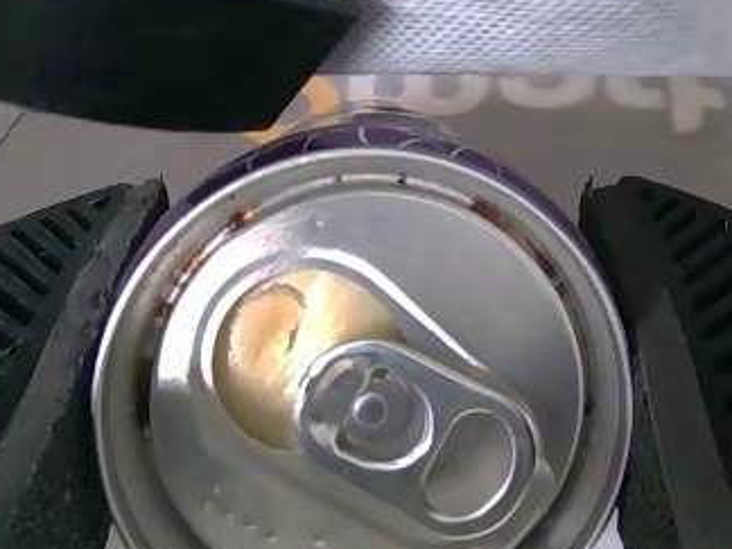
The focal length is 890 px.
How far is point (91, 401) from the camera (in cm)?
8.9
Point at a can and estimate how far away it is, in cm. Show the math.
Position in the image: (251, 511)
Opposite edges: (118, 515), (599, 285)
Size in the image = √((599 − 118)² + (515 − 285)²) = 533 px
Real size ≈ 5.5 cm
Distance = focal length × real size / size in the image = 890 × 5.5 / 533 = 9.2 cm
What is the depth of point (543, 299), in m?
0.09
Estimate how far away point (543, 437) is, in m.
0.09
